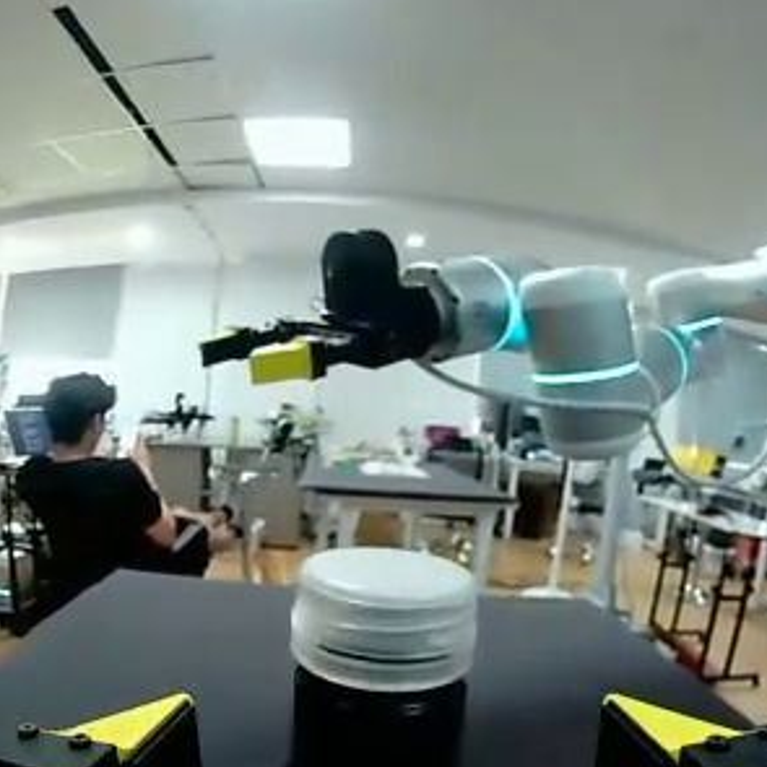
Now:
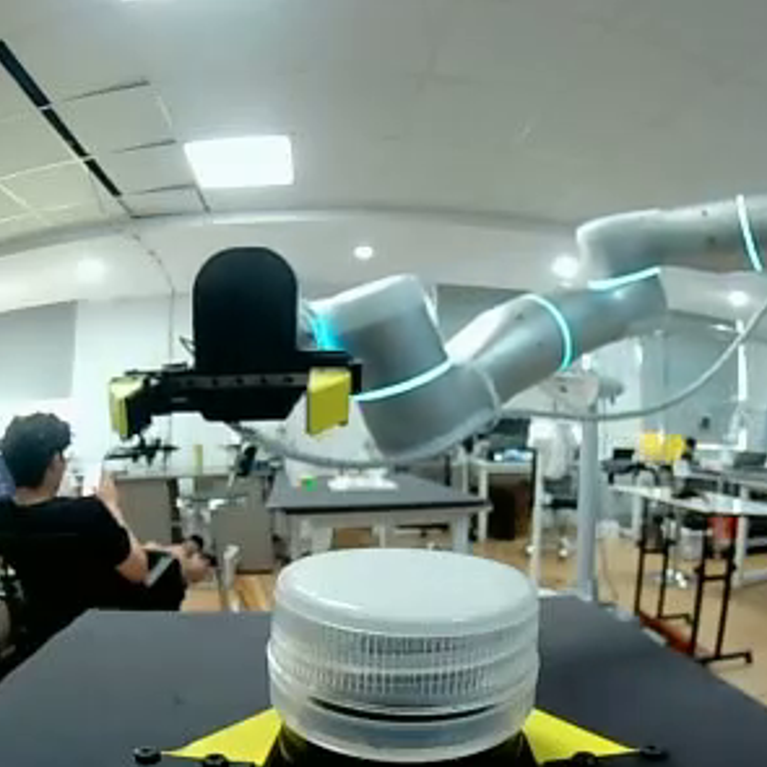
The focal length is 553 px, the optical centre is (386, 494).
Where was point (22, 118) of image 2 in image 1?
[83, 83]
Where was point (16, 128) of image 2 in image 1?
[77, 93]
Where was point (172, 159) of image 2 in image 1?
[231, 134]
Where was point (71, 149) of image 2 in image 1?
[131, 116]
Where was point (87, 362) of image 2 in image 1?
[131, 326]
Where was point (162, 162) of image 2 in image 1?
[220, 136]
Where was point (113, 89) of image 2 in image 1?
[175, 62]
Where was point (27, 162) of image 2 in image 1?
[85, 126]
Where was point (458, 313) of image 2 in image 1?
hidden
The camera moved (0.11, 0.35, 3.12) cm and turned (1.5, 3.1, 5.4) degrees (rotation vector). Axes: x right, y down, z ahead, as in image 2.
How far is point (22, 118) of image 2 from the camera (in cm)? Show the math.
In image 1: (83, 83)
Lens distortion: too large to triangulate
Depth: about 174.5 cm
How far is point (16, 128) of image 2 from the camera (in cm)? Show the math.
In image 1: (77, 93)
Lens distortion: too large to triangulate
Depth: about 181.3 cm
